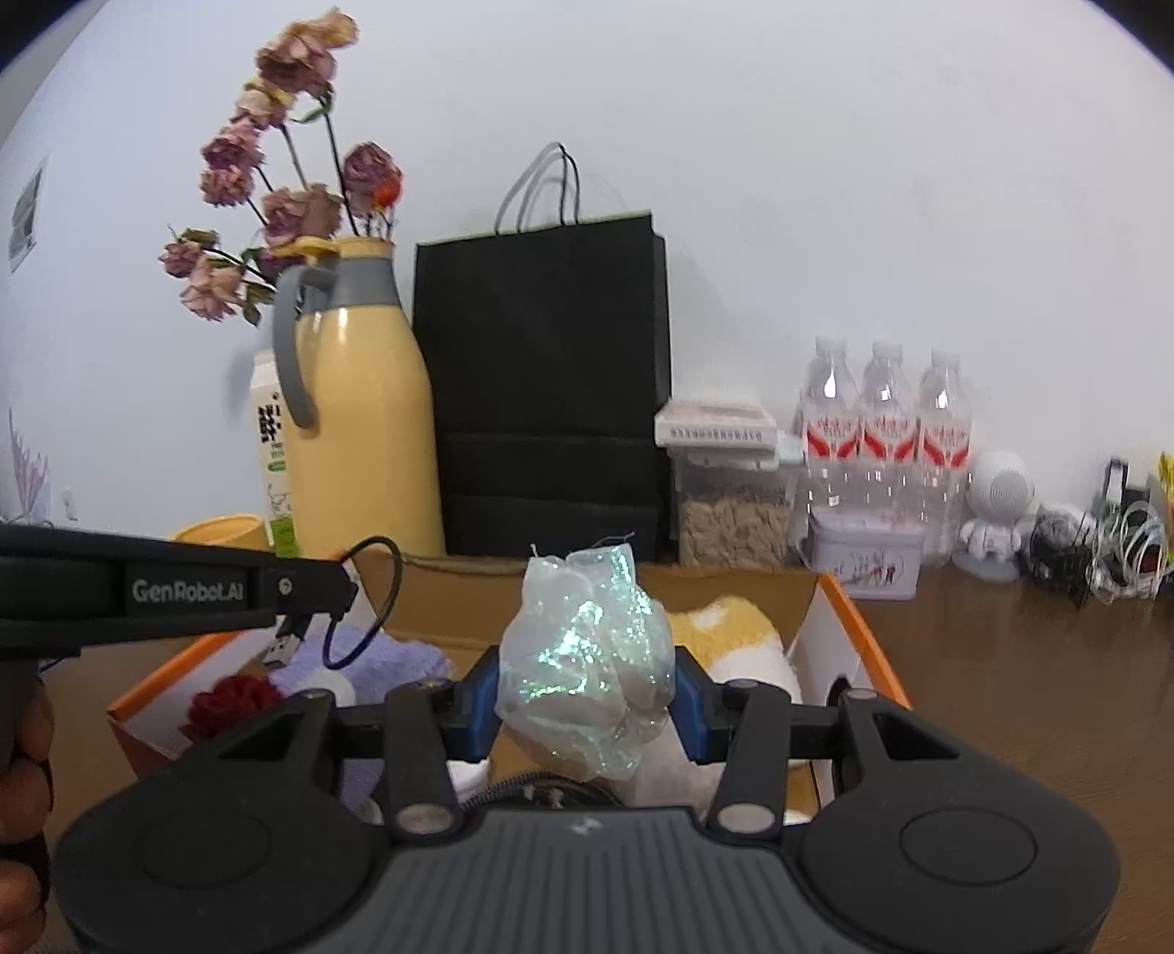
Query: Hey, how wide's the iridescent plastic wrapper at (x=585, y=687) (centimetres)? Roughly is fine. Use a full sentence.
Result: The width of the iridescent plastic wrapper at (x=585, y=687) is 4 cm.
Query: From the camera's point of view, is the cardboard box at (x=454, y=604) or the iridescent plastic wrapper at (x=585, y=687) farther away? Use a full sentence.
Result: Of the iridescent plastic wrapper at (x=585, y=687) and the cardboard box at (x=454, y=604), the one sitting further away is the cardboard box.
